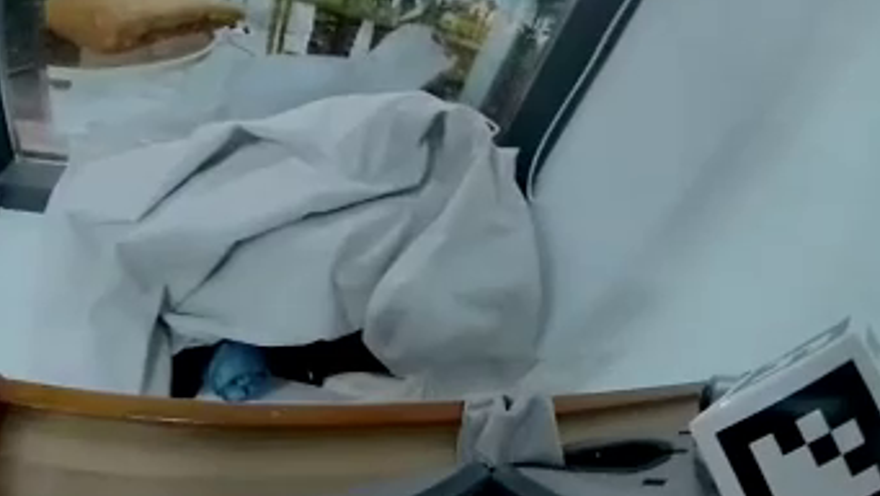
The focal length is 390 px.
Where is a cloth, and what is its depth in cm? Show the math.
Pixel: (509, 424)
Opposite edges: (460, 430), (558, 430)
Apparent size = 558 − 460 = 98 px
Actual size ≈ 5.7 cm
Depth = focal length × actual size / apparent size = 390 × 5.7 / 98 = 22.7 cm
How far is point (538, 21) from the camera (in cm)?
59.5
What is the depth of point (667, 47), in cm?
39.3
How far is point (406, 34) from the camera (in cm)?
65.5
